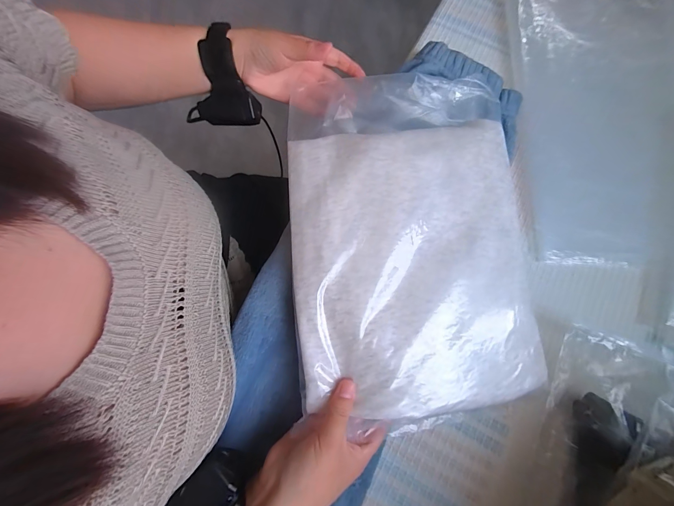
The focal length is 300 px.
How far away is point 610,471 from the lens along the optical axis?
0.880ft

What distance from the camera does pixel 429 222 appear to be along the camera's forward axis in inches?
11.89

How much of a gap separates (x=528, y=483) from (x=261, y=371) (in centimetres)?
28.8

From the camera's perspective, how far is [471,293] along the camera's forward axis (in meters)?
0.286

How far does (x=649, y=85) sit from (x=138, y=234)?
2.081 feet

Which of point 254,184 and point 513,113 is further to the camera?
point 254,184

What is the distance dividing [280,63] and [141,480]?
0.375m

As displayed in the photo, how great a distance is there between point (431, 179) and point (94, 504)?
13.35 inches

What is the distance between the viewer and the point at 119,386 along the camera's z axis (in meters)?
0.167

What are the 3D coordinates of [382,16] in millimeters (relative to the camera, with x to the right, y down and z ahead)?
(271, -1395, 1742)

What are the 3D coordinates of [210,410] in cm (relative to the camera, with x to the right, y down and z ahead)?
(-9.4, 11.7, 21.9)

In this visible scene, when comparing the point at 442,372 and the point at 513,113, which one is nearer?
the point at 442,372

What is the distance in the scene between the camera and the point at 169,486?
0.639 feet

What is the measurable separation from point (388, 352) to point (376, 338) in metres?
0.016

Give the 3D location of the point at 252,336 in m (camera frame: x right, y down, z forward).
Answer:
(-0.087, 0.085, 0.304)

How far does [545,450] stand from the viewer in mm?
295

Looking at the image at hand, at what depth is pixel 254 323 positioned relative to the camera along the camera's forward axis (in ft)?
1.007

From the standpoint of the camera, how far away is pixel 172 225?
0.220m

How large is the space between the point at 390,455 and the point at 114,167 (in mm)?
354

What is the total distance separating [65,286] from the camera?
0.511 ft

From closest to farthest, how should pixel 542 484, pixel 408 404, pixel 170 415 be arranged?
pixel 170 415 < pixel 408 404 < pixel 542 484

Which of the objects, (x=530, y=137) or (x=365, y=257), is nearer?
(x=365, y=257)

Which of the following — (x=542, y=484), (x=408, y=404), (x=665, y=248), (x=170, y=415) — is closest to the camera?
(x=170, y=415)
